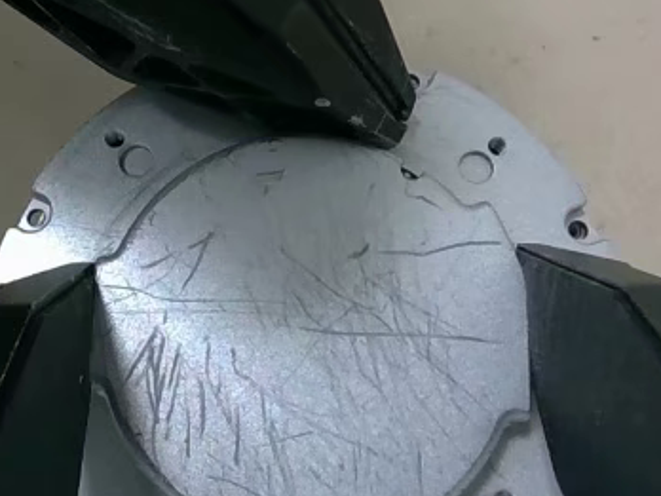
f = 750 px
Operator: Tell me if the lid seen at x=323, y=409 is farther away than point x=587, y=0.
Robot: No
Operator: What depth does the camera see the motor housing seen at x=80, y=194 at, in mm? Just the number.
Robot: 104
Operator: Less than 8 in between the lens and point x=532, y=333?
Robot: Yes
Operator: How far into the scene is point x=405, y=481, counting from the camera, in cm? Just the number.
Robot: 9.7
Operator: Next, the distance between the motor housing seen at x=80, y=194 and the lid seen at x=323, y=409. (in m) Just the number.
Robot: 0.045
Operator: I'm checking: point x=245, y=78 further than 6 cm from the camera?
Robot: Yes
